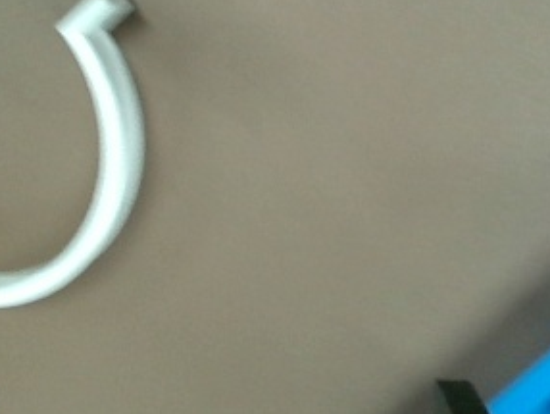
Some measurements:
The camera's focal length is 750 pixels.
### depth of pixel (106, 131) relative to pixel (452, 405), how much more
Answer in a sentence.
Along the depth axis, pixel (106, 131) lies beyond pixel (452, 405) by 7.1 inches.

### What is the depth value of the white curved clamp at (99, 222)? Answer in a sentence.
Measured from the camera, the white curved clamp at (99, 222) is 13.2 inches away.

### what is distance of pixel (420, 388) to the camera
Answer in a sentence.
The image puts pixel (420, 388) at a depth of 14.0 inches.

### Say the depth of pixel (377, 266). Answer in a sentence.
The estimated depth of pixel (377, 266) from the camera is 13.5 inches.

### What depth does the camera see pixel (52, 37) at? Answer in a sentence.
From the viewpoint of this photo, pixel (52, 37) is 13.4 inches away.

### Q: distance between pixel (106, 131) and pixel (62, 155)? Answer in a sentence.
Pixel (62, 155) lies at a distance from pixel (106, 131) of about 1.8 inches.

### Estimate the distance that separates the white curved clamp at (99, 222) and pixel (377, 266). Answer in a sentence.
The straight-line distance between the white curved clamp at (99, 222) and pixel (377, 266) is 5.0 inches.

